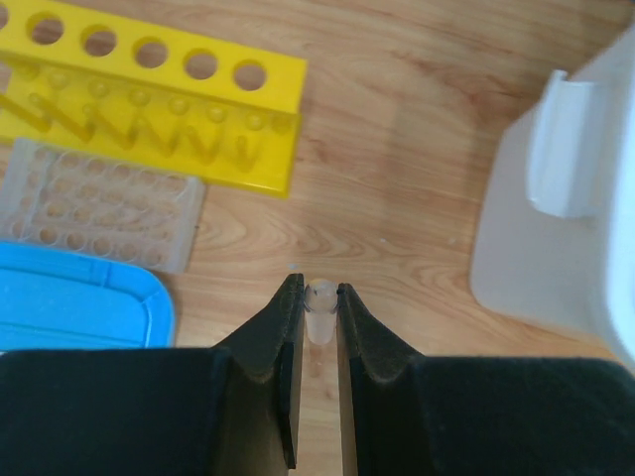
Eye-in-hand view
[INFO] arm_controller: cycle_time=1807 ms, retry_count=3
> is the point near x=69, y=307 nearer to camera compared to point x=344, y=26
Yes or no?
yes
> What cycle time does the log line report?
1807 ms
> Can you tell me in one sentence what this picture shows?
A dark two-fingered gripper is over a wood-grain surface, with a yellow rack with round holes, a clear plate of wells, a blue tray-like object and a large white object around it.
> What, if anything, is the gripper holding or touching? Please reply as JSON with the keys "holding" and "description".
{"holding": true, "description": "a small, narrow, translucent whitish object between the fingertips"}
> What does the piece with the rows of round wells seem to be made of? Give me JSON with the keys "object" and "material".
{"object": "plate with rows of round wells", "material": "clear plastic, by the look of it"}
